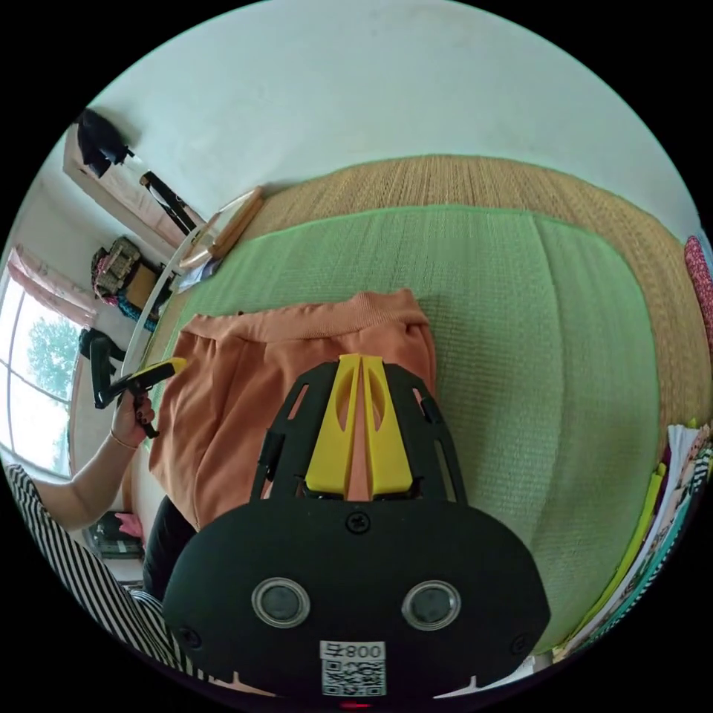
Along the viewing axis, the point at column 219, row 321 lies beyond the point at column 223, row 477 by 14 centimetres.
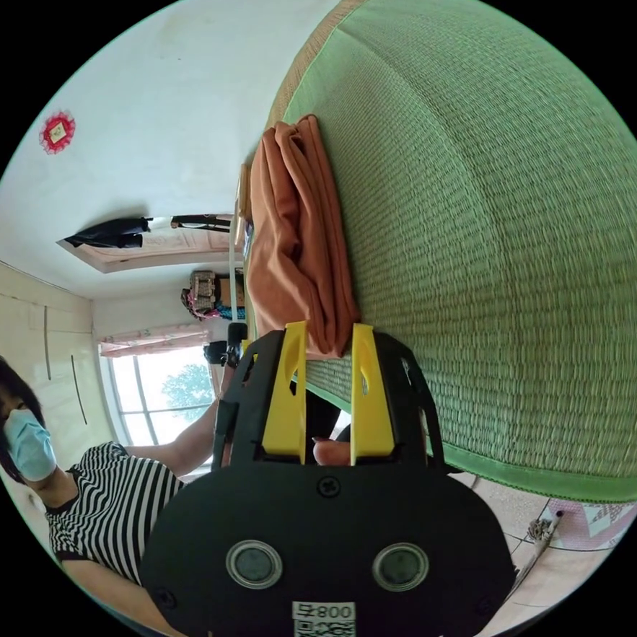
Along the viewing axis, the point at column 413, row 256 lies beyond the point at column 481, row 284 by 5 centimetres.
